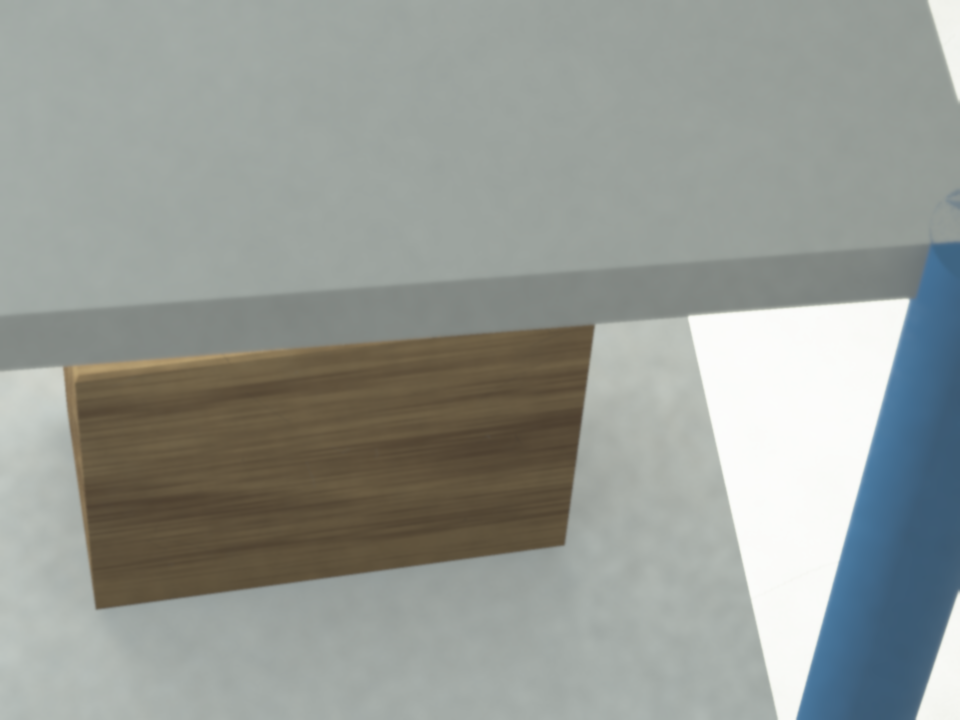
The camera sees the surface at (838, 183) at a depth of 40.9 cm.
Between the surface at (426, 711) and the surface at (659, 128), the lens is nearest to the surface at (659, 128).
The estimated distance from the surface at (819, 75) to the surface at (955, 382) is 4.6 cm.
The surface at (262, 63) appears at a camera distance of 41.6 cm.
